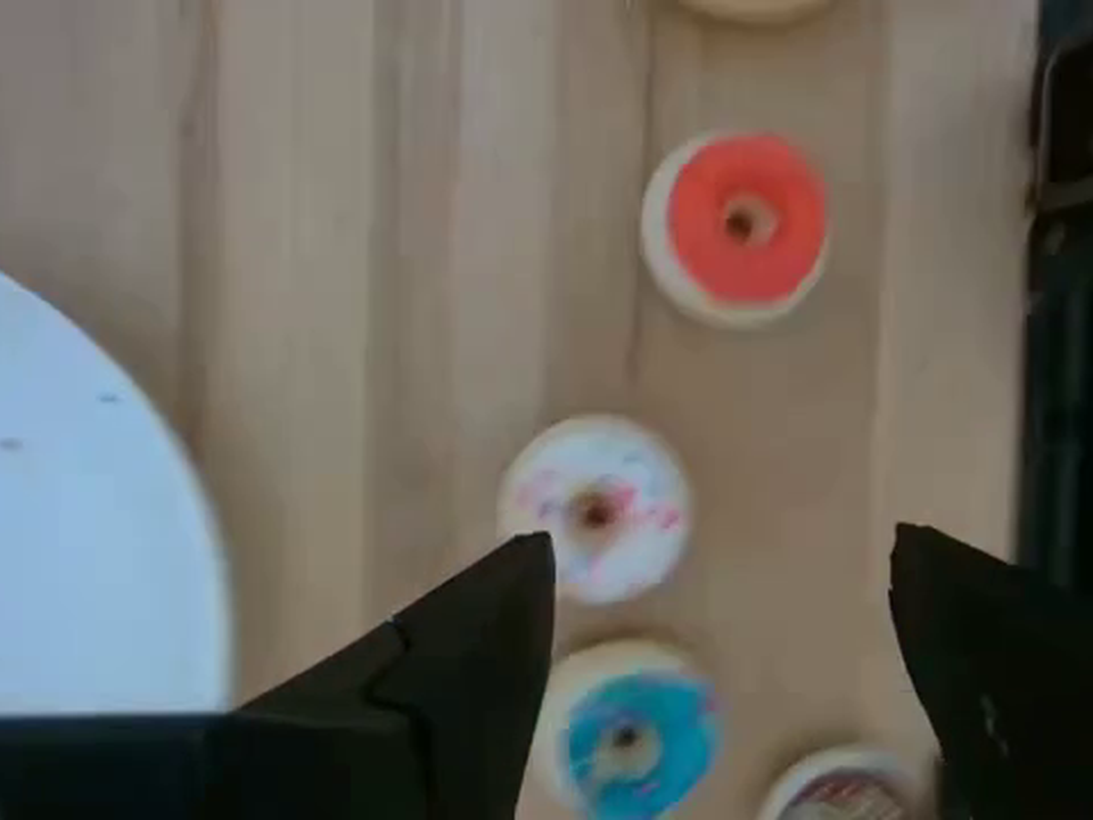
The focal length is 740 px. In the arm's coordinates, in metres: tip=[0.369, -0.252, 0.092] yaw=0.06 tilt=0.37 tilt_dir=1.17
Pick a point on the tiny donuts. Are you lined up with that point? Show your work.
Tiny donuts: pixel (593, 506)
Spot straight below the gripper: (629, 480)
Error right in the picture ≈ -0.010 m
Error up in the picture ≈ -0.007 m
Picture right, in the arm's axes = (cos(yaw), sin(yaw)) = (cos(0.06), sin(0.06)) = (0.998, 0.060)
Picture up, in the arm's axes = (-sin(yaw), cos(yaw)) = (-0.060, 0.998)
Move = error right · picture right + error up · picture up = -0.010 · (0.998, 0.060) + (-0.007) · (-0.060, 0.998) = (-0.010, -0.008) m
Target = tip + move = (0.369, -0.252) + (-0.010, -0.008) = (0.359, -0.260) m
Distance to move = √((-0.010)² + (-0.008)²) = 0.013 m
Lined up (within 0.02 m)? 0.013 < 0.02, so yes
